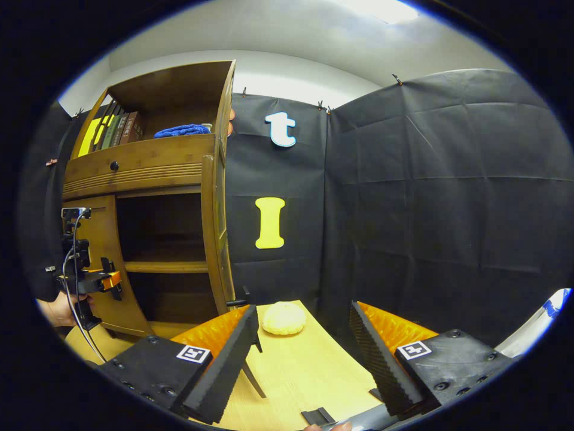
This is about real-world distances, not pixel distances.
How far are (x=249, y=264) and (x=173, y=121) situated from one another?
0.945 meters

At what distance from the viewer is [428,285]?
54.5 centimetres

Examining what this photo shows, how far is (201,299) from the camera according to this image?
724mm

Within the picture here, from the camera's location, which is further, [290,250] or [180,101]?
[290,250]

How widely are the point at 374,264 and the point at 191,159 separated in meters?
0.875

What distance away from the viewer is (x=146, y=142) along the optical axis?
0.364m

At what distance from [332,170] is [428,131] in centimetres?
66.1

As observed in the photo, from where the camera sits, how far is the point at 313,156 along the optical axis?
1176mm

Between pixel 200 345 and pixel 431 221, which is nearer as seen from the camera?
pixel 200 345

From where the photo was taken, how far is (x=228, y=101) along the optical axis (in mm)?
536

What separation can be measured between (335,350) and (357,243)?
0.612 metres

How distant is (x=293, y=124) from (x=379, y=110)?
542 mm

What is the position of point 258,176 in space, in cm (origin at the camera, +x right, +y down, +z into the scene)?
(-15.8, -24.0, 102.7)

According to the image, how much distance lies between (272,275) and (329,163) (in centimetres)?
87.2

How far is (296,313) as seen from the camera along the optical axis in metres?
0.629

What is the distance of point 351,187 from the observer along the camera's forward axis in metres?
0.988

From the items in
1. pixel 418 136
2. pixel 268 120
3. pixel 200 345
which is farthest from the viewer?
pixel 268 120

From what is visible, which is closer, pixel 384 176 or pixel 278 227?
pixel 384 176

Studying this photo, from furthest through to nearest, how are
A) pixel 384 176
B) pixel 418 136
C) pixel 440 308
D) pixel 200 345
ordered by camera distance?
pixel 384 176 → pixel 418 136 → pixel 440 308 → pixel 200 345

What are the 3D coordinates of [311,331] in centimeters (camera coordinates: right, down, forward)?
(8.8, 50.7, 61.1)

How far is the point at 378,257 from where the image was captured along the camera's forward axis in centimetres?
80.0

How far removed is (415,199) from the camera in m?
0.637

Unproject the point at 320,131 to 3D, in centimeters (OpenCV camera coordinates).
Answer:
(22.1, -66.4, 120.0)
